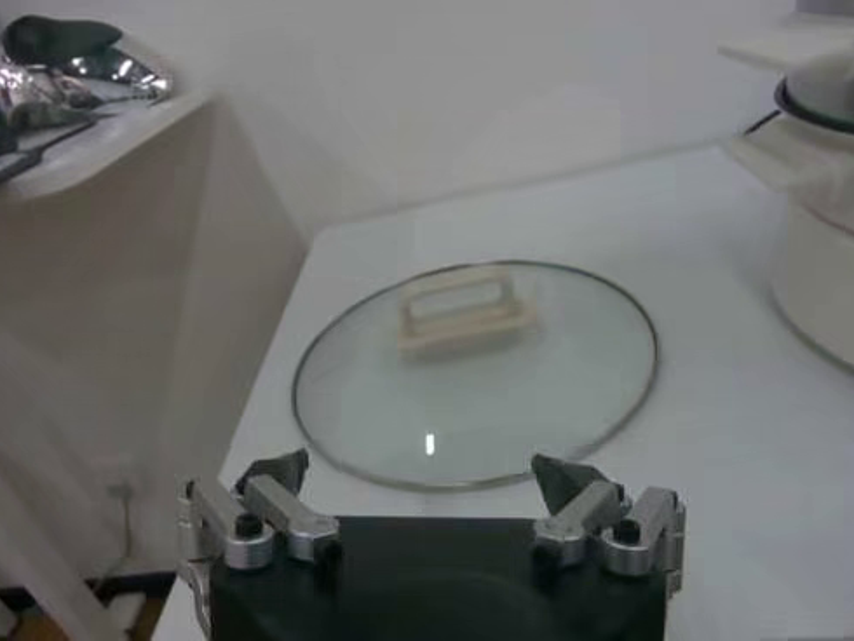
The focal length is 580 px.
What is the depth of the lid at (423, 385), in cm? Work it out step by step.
Physical size ≈ 27.5 cm
Edges: (294, 414), (653, 334)
Size in pixels = √((653 - 294)² + (414 - 334)²) = 368 px
Distance from the camera = focal length · physical size / size in pixels = 580 · 27.5 / 368 = 43.3 cm
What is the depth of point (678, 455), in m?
0.331
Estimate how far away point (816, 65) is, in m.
0.262
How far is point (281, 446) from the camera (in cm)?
41.2
